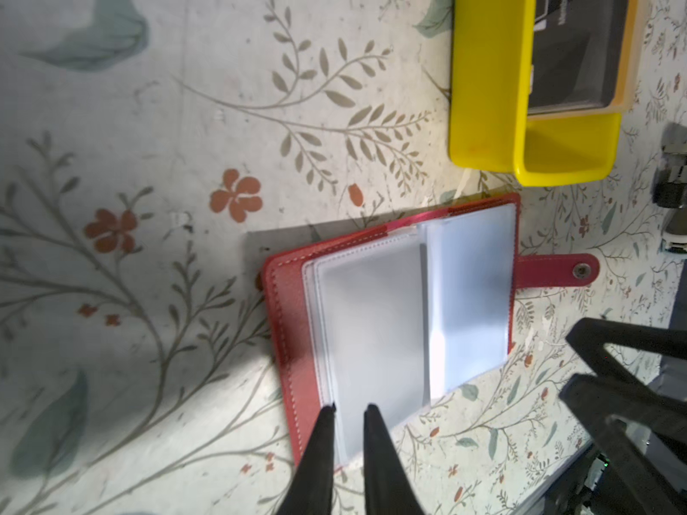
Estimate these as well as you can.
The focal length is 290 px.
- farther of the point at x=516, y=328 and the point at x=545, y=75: The point at x=516, y=328.
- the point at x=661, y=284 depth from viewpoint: 15.4 inches.
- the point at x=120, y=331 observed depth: 3.5 inches.
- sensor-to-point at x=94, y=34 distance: 2.9 inches.
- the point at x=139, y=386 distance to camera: 3.7 inches.
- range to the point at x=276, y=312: 4.2 inches.
